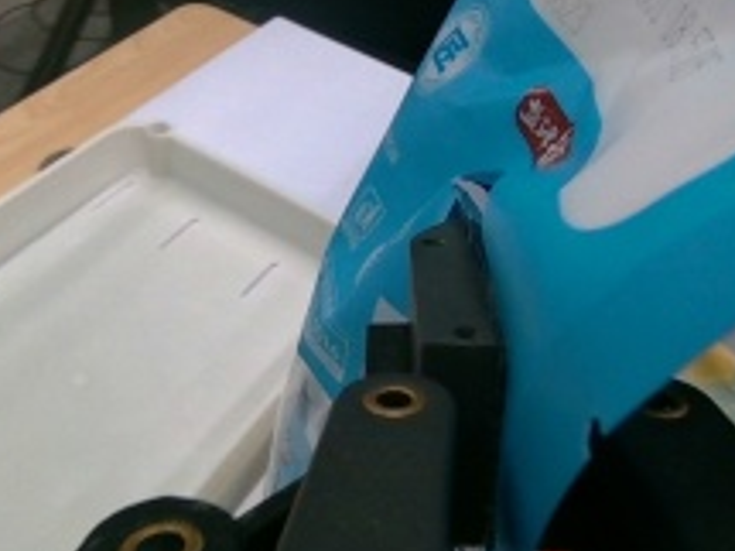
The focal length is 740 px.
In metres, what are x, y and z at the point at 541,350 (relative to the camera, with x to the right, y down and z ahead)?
(0.019, 0.008, 0.079)

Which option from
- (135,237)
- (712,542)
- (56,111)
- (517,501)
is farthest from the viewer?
(56,111)

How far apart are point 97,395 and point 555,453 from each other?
366mm

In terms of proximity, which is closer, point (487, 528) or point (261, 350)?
point (487, 528)

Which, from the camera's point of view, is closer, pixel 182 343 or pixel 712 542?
pixel 712 542

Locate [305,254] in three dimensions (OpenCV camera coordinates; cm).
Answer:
(-3.9, -1.3, 48.1)

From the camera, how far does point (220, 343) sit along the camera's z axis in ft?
1.416

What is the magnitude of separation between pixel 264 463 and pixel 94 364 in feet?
0.362

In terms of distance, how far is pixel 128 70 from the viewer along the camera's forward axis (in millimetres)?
625

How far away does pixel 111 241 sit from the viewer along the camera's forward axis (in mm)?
470

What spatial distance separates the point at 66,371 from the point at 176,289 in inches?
3.12

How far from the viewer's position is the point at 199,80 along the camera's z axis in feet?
1.972

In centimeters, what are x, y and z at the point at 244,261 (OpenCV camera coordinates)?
(-7.7, -0.9, 47.5)

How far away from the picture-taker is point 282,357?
16.94 inches

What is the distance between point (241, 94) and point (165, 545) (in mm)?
568

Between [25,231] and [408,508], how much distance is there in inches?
17.69

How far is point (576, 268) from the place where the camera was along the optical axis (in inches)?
3.06

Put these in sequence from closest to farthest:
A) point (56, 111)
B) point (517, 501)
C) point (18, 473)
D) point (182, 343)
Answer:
1. point (517, 501)
2. point (18, 473)
3. point (182, 343)
4. point (56, 111)

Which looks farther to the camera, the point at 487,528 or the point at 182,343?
the point at 182,343

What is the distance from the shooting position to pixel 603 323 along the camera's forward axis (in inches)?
2.81

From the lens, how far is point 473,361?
0.079m

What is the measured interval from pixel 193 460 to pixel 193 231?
163mm

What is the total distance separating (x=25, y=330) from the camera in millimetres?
419
